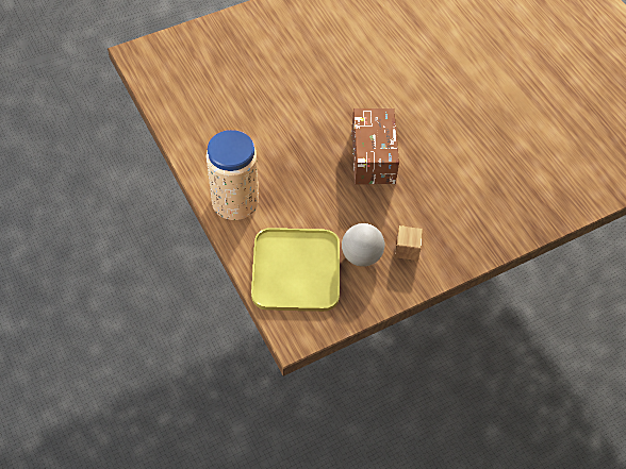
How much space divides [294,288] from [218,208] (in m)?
0.186

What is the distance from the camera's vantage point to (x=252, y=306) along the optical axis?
4.766 feet

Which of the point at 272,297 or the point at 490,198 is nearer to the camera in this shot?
the point at 272,297

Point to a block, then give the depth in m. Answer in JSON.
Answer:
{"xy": [409, 243], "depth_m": 1.477}

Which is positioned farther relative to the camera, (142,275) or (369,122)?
(142,275)

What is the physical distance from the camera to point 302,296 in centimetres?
146.1

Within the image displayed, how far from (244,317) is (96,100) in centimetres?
76.6

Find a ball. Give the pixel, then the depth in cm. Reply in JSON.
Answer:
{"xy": [363, 245], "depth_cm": 144.4}

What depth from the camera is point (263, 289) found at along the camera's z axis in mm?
1466

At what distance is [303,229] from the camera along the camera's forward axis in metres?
1.521

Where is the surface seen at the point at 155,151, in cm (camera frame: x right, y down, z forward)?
(-40.1, -21.2, 238.0)

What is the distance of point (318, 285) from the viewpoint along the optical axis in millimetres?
1473

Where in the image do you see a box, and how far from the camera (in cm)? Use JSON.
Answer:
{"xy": [375, 146], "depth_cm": 155.3}

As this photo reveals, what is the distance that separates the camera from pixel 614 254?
2.240 metres

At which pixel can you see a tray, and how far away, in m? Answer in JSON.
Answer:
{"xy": [296, 269], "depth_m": 1.488}

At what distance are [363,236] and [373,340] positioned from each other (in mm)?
698

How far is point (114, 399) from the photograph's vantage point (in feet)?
6.600

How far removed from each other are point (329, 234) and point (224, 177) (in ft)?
0.681

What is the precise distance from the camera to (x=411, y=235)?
4.872ft

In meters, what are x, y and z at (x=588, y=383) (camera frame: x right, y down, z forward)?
(0.612, 0.331, 2.054)
